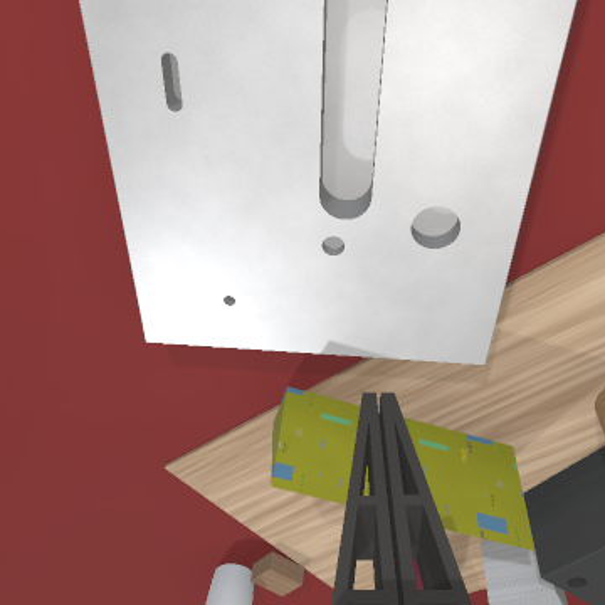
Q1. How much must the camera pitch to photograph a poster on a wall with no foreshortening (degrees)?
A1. 52°.

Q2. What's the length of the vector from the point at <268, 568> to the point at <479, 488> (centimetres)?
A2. 19 cm.

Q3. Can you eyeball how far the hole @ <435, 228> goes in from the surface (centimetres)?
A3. 1 cm.

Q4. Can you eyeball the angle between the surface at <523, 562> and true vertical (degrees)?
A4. 0°.

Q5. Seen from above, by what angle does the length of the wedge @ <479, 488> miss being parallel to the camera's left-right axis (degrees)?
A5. 16°.

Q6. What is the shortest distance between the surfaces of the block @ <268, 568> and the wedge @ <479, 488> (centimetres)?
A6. 13 cm.

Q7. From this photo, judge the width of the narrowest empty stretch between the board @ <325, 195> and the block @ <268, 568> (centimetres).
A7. 21 cm.

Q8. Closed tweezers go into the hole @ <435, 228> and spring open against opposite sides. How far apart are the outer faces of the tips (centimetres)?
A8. 2 cm.

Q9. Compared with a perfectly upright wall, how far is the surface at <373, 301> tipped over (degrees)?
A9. 90°.

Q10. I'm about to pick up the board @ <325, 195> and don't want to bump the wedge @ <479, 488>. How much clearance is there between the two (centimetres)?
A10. 4 cm.

